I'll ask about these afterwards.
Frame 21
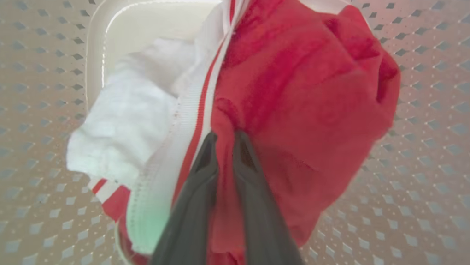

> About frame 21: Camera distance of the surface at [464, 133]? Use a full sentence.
From the lens, the surface at [464, 133] is about 137 mm away.
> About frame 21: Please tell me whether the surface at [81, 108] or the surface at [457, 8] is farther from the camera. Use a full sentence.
Of the surface at [81, 108] and the surface at [457, 8], the one farther from the camera is the surface at [81, 108].
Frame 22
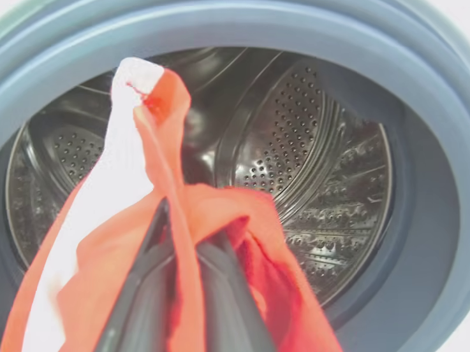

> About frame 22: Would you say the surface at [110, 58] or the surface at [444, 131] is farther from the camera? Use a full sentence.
Ranking the surface at [110, 58] and the surface at [444, 131] by depth, the farther comes out as the surface at [444, 131].
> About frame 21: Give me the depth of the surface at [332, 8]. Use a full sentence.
The surface at [332, 8] lies at roughly 194 mm from the camera.
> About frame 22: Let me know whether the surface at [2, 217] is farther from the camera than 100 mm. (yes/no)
yes
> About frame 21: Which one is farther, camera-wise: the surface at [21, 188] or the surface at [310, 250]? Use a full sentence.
Of the surface at [21, 188] and the surface at [310, 250], the one with the larger depth is the surface at [310, 250].
